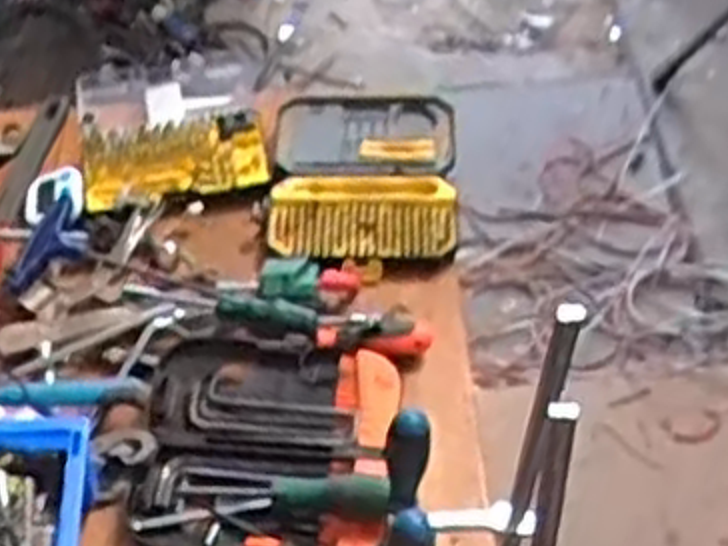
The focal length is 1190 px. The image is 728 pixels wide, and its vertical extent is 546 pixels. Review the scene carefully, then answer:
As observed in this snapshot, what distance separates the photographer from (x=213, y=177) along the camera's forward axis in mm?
1250

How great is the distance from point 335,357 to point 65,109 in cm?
45.9

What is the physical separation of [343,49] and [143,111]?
149.0cm

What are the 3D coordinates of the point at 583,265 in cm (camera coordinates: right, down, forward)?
(42.6, -1.6, 231.9)

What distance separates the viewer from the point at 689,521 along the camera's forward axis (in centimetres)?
182.8

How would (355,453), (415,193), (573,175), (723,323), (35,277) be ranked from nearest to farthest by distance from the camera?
(355,453) → (35,277) → (415,193) → (723,323) → (573,175)

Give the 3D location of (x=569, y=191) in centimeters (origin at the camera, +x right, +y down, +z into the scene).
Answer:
(41.8, -16.7, 243.2)

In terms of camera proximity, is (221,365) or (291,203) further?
(291,203)

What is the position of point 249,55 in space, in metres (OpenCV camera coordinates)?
(-0.274, -0.519, 2.810)

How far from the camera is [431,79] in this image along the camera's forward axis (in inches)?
112.00

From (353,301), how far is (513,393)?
38.67 inches

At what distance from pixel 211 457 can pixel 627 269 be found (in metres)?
1.473

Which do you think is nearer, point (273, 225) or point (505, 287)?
point (273, 225)

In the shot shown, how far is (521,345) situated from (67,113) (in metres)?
1.095

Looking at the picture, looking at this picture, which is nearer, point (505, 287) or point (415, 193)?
point (415, 193)

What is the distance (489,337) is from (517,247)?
0.239 meters

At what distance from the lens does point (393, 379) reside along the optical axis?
1074mm

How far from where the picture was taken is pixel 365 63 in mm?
2787

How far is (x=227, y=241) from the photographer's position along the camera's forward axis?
47.42 inches

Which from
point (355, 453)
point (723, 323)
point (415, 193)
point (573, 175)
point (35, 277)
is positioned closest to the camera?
point (355, 453)

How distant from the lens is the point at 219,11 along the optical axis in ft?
9.181

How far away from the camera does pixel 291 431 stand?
3.421 ft

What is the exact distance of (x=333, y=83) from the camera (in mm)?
2705
